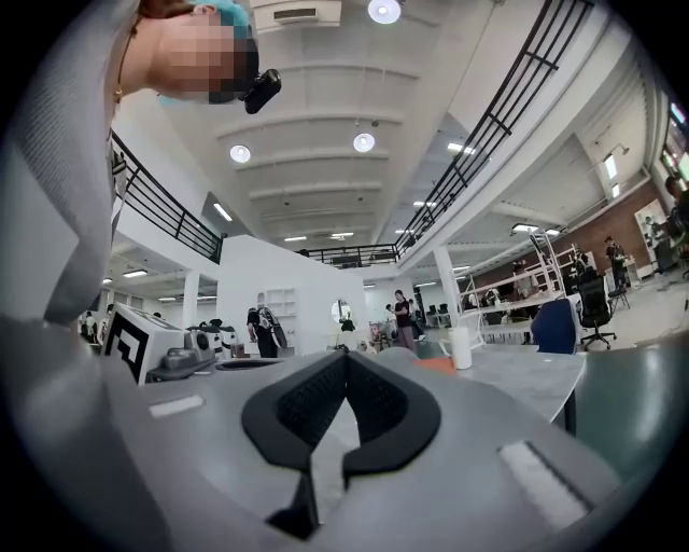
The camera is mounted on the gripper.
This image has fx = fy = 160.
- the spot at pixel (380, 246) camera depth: 609 cm
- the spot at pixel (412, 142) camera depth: 370 cm
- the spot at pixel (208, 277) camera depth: 337 cm
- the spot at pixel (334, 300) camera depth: 383 cm
